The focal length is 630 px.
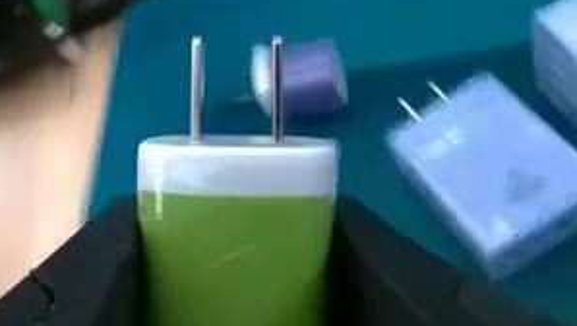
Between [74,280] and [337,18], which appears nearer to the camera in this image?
[74,280]

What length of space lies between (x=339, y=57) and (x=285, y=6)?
0.120ft

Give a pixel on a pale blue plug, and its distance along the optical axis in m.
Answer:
(504, 183), 0.222 m

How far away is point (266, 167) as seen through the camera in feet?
0.286

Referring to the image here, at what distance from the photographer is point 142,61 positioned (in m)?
0.268

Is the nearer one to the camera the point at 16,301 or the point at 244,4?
the point at 16,301

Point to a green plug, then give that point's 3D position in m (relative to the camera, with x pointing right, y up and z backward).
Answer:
(235, 280), at (-0.008, -0.016, -0.087)

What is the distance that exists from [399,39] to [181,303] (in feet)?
0.711

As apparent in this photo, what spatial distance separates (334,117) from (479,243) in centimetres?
9.5

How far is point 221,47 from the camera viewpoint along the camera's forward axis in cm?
28.3

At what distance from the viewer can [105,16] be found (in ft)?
1.196

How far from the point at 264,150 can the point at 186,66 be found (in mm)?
206

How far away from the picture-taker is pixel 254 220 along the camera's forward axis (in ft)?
0.284

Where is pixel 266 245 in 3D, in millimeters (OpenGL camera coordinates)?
(-3, -11, -87)

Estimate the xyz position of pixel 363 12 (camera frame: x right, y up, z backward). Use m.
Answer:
(0.030, 0.063, -0.270)

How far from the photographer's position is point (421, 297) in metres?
0.074

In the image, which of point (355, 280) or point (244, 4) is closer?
point (355, 280)

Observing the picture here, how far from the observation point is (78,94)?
0.351 metres

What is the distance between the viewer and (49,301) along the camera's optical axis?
2.59 inches
